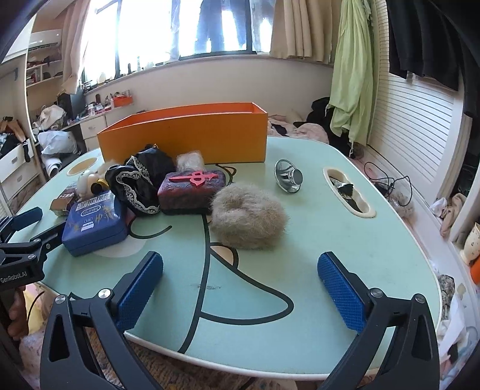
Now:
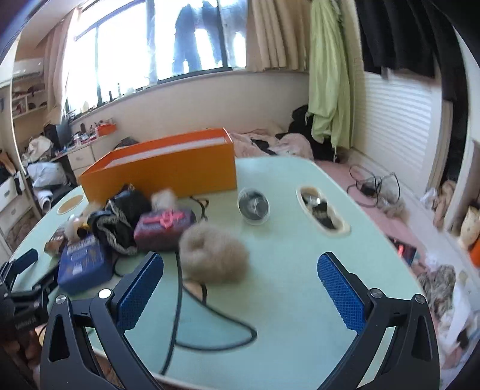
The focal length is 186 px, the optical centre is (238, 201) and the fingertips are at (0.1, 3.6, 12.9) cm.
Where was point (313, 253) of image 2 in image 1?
[343, 229]
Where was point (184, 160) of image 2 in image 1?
[216, 124]
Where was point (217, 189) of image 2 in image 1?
[244, 159]
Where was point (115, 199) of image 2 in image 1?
[138, 155]
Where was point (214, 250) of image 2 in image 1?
[255, 209]
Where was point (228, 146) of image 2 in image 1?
[263, 115]
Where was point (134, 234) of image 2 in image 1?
[158, 191]
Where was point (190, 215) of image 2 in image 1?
[223, 177]
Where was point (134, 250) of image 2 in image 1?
[155, 209]
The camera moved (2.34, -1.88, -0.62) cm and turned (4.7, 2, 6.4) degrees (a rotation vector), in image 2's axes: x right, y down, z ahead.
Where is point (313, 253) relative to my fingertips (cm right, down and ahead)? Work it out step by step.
Same point in image 1: (343, 229)
Lens distortion: too large to triangulate
Depth ≈ 14.4 cm
Right of the camera ≈ 6.4 cm
Down from the camera ≈ 4.4 cm
Offset = (right, down, depth) - fingertips = (6.4, 4.4, 14.4) - (0.1, 3.6, 12.9) = (6.3, 0.8, 1.5) cm
Would closing now pinch that exact spot? no
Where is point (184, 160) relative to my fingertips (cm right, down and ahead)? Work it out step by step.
Same point in image 1: (216, 124)
Lens distortion: small
With the camera's turn undone = (216, 124) rotated by (-4.7, -2, -6.4) degrees = (203, 144)
Disparity in x = 203 - 184 = 19 px
Pixels from centre = 203 - 238 = -35 px
Depth = (focal length * move right - pixels from centre * move ahead) / disparity = (186 * 2.34 - (-35) * (-0.62)) / 19 = (435.24 - 21.7) / 19 = 413.54 / 19 = 21.8 cm
Right of the camera ≈ -6.6 cm
Down from the camera ≈ -5.0 cm
Offset = (right, down, depth) - fingertips = (-6.6, -5.0, 21.8) - (0.1, 3.6, 12.9) = (-6.7, -8.6, 8.9) cm
Would closing now pinch that exact spot? no
